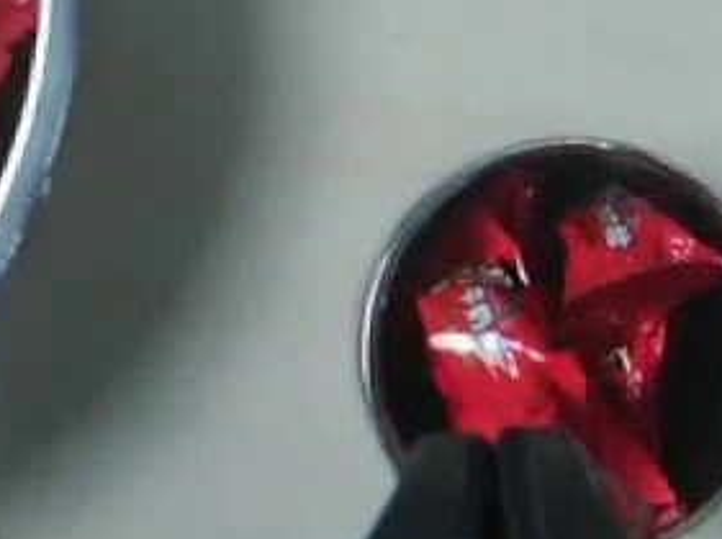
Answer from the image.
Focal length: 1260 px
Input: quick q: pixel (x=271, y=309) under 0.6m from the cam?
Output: yep
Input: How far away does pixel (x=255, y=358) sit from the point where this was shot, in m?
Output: 0.276m
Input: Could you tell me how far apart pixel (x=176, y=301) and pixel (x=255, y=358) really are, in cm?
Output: 2.1cm
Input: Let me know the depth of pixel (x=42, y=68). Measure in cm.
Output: 24.1cm
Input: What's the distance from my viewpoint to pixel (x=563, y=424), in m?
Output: 0.187m
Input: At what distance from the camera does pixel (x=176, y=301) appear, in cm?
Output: 27.7cm
